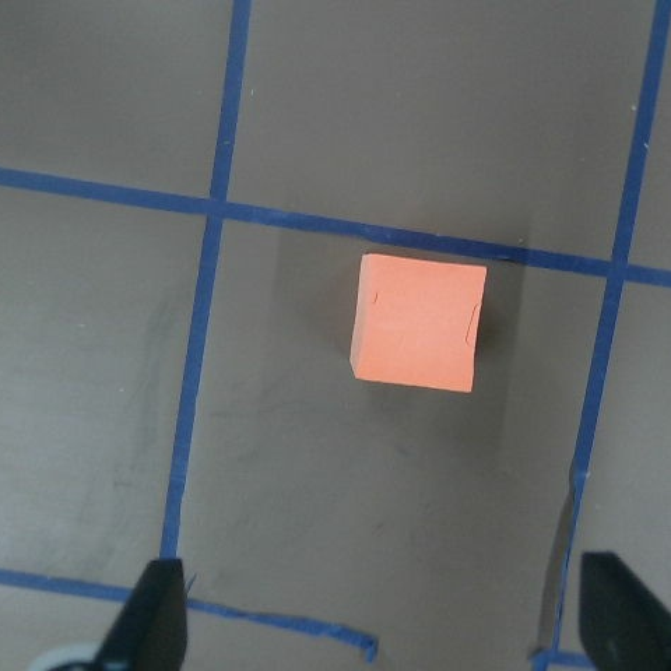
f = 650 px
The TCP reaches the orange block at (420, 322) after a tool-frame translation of 3.1 cm to the right, 4.9 cm up and 16.4 cm forward.
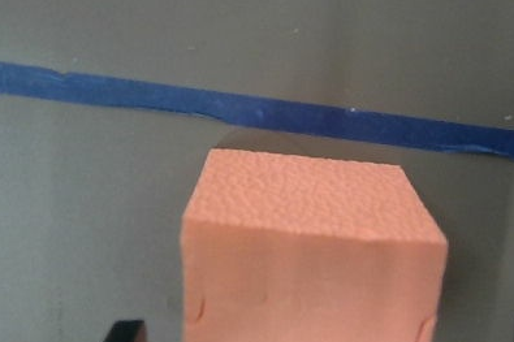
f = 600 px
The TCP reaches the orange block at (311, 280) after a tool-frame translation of 0.5 cm to the left, 2.4 cm up and 2.7 cm back.
